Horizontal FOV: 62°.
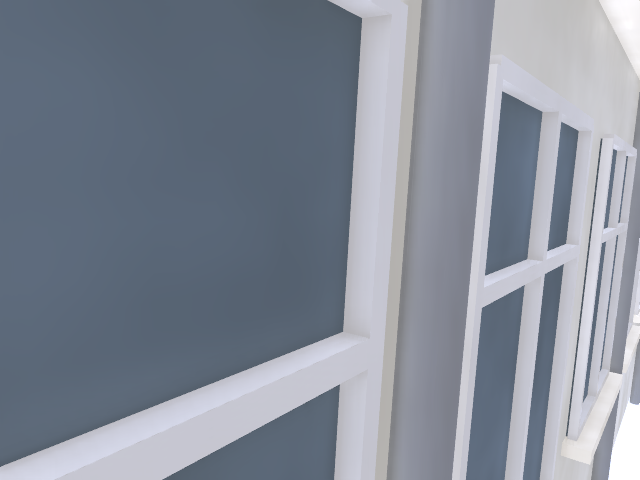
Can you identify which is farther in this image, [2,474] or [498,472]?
[498,472]

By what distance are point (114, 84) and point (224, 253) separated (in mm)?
179

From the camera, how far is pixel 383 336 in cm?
70.4

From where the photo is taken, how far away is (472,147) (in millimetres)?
735

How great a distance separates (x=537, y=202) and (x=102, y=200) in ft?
4.169

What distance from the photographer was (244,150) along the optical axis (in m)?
0.507

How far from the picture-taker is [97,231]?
1.285 feet

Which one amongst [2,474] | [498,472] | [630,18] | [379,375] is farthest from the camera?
[630,18]

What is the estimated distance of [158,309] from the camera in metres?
0.446

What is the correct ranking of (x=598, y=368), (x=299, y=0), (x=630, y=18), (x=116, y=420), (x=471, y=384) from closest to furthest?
(x=116, y=420), (x=299, y=0), (x=471, y=384), (x=630, y=18), (x=598, y=368)

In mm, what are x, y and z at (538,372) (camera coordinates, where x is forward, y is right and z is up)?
(1747, 711, -431)

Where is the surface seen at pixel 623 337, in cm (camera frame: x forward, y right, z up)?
(333.8, 188.8, -60.6)

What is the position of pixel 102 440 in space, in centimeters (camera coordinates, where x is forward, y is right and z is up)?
(39.4, -16.0, -14.7)

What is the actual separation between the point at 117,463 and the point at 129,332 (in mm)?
96

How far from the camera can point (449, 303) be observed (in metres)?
0.757

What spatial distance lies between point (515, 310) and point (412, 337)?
0.742 m

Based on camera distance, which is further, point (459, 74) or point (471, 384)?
point (471, 384)

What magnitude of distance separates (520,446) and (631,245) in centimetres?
228.3

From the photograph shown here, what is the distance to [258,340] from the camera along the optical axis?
0.557 metres

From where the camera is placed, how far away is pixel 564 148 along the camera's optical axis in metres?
1.675

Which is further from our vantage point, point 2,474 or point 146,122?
point 146,122

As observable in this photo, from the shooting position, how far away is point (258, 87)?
0.513 metres

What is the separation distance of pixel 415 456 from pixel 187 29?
2.136ft
